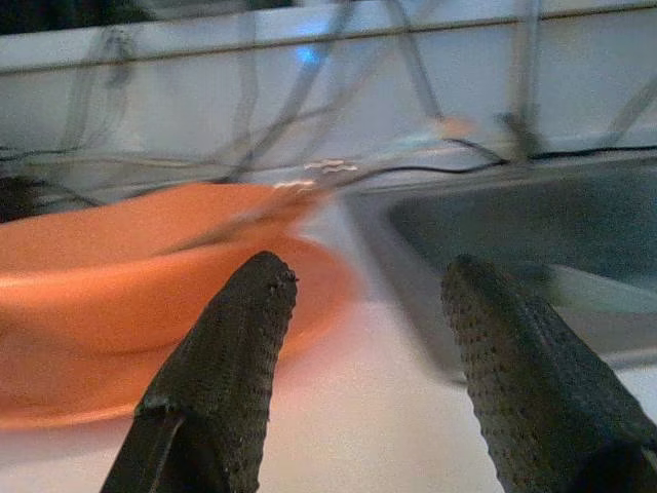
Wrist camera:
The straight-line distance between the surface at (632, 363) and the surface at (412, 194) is 382mm.
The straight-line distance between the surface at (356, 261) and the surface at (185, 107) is 394mm.
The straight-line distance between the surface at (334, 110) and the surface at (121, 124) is 295mm.
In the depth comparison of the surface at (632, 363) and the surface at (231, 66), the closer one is the surface at (632, 363).
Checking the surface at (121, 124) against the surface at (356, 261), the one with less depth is the surface at (356, 261).
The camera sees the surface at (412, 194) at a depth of 528mm.
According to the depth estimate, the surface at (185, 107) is 568mm from the camera.
